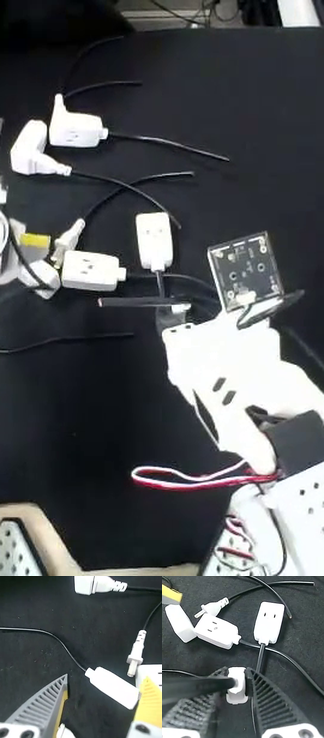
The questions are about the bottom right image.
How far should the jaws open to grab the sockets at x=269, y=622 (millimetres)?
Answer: 31
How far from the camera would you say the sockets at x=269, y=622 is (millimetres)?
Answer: 216
